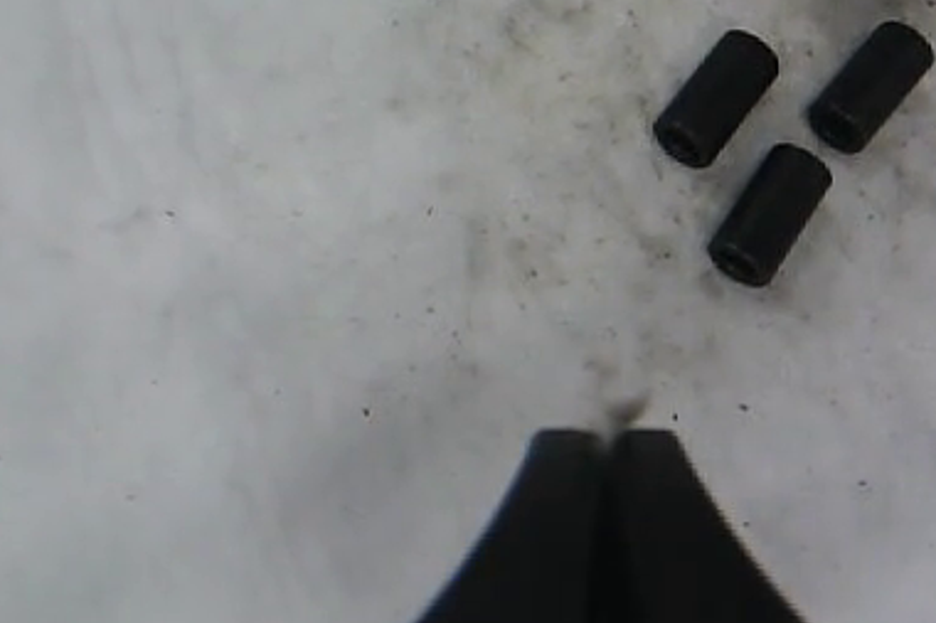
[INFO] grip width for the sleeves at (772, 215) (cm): 1.7
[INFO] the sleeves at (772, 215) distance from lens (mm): 297
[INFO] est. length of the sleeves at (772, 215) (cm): 3.7
